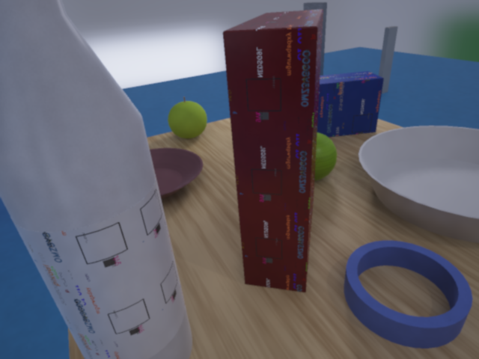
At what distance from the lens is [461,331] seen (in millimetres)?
253

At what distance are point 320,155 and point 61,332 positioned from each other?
1.201 metres

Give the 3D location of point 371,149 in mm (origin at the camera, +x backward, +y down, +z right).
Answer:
(-462, -43, 187)

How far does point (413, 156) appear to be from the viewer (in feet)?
1.611

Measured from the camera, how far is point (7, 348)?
112.8cm

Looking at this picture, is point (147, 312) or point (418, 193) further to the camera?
point (418, 193)

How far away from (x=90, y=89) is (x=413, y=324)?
256 mm

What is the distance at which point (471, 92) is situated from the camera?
3.194 meters

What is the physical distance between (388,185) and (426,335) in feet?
0.757

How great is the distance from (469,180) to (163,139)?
50.7cm

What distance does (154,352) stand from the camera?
0.211 m

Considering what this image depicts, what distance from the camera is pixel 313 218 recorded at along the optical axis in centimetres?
39.0

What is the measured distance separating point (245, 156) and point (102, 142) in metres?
0.115

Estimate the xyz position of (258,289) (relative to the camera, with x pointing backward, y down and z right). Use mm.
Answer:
(-303, 102, 18)

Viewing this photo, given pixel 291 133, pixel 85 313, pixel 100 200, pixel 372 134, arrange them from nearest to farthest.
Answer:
pixel 100 200, pixel 85 313, pixel 291 133, pixel 372 134

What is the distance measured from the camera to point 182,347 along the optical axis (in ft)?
0.776

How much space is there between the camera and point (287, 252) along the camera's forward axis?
0.276 meters

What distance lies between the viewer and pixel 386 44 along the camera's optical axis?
3119 mm

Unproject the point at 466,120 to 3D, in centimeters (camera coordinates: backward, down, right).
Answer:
(-259.9, -47.5, 181.4)

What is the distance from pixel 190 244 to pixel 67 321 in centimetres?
17.9

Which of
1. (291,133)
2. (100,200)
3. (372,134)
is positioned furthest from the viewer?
(372,134)

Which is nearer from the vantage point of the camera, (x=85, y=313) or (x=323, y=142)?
(x=85, y=313)
